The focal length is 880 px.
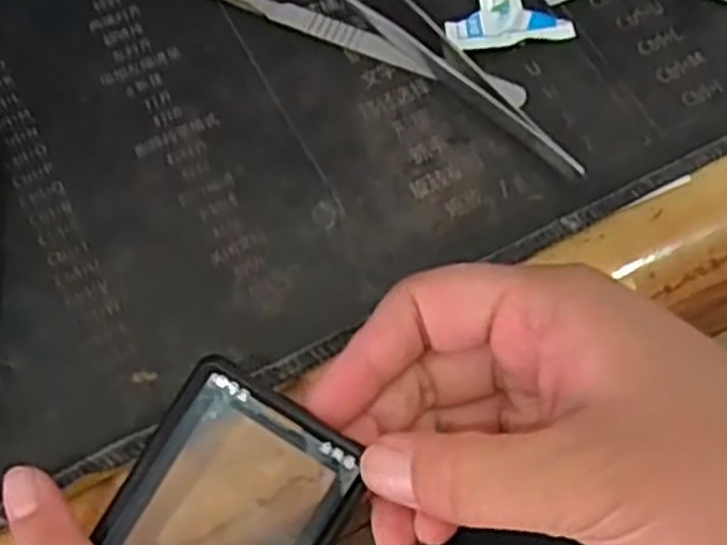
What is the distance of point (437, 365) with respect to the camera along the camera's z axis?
0.822 ft

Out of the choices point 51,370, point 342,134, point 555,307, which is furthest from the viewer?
point 342,134

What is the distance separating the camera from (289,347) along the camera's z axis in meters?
0.273

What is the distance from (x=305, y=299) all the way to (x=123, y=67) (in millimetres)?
107

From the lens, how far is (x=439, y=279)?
240 mm

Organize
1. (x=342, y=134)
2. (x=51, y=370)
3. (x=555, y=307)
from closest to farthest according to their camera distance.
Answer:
1. (x=555, y=307)
2. (x=51, y=370)
3. (x=342, y=134)

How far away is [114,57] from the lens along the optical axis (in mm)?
308

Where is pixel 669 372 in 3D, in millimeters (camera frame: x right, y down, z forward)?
(71, 23, 206)

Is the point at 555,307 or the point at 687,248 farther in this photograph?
the point at 687,248

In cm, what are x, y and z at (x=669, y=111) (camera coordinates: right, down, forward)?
(10.8, -5.6, 30.9)

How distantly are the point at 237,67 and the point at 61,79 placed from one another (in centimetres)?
6.1

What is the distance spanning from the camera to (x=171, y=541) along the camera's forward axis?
0.838 ft

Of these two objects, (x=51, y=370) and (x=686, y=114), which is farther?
(x=686, y=114)

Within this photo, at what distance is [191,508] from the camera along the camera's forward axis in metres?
0.258

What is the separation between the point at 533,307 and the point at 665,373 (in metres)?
0.035

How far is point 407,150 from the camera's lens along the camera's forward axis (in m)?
0.300

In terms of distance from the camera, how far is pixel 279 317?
0.907 ft

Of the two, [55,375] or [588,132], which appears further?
[588,132]

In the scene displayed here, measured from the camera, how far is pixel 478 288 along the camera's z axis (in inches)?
9.17

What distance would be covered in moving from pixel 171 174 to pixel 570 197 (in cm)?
13.3

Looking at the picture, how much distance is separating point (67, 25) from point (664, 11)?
217mm

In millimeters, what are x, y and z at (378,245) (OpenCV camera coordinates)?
(5, -9, 286)

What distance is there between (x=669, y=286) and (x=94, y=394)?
0.613 feet
